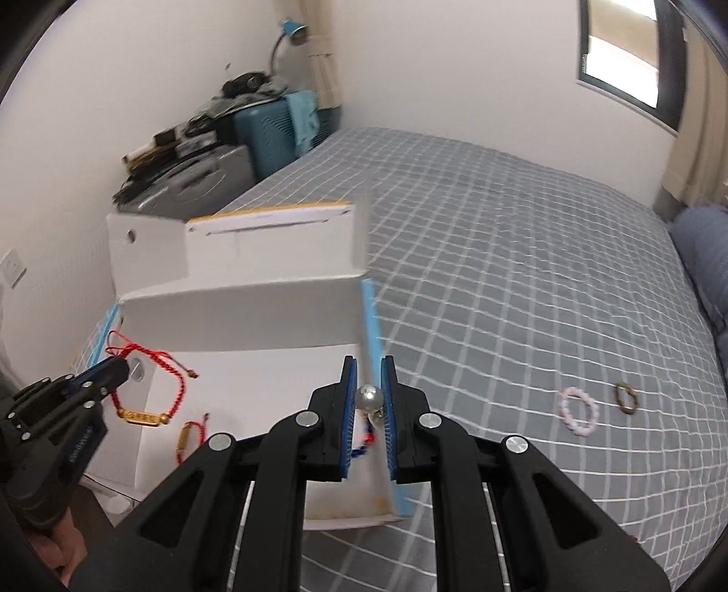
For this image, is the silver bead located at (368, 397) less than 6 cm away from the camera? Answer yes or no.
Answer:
No
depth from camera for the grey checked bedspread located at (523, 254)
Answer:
Roughly 53.8 cm from the viewpoint.
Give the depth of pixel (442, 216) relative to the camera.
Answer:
Approximately 64.5 cm.
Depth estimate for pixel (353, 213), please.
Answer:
I'd estimate 49.7 cm.
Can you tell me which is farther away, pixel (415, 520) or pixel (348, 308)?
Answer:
Looks like pixel (348, 308).
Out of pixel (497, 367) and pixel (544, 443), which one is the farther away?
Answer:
I'd go with pixel (497, 367).
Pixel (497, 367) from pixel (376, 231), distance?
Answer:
Roughly 37.7 cm.
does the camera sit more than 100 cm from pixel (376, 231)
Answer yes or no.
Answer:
No
